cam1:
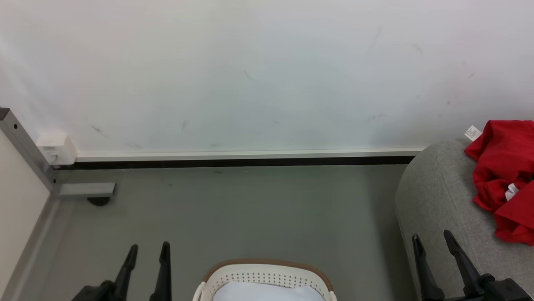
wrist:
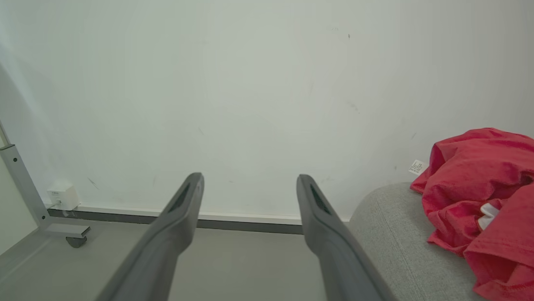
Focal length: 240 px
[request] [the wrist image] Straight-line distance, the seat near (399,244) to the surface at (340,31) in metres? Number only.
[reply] 0.474
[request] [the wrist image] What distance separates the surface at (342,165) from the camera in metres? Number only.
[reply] 0.697
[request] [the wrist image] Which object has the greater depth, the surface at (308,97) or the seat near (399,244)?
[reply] surface at (308,97)
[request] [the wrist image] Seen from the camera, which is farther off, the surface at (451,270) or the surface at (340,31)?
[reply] surface at (340,31)
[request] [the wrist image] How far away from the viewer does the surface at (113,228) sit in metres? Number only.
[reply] 0.867
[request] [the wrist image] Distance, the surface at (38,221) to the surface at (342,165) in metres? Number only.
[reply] 1.032
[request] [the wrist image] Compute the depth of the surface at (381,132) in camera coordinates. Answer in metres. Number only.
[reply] 0.647
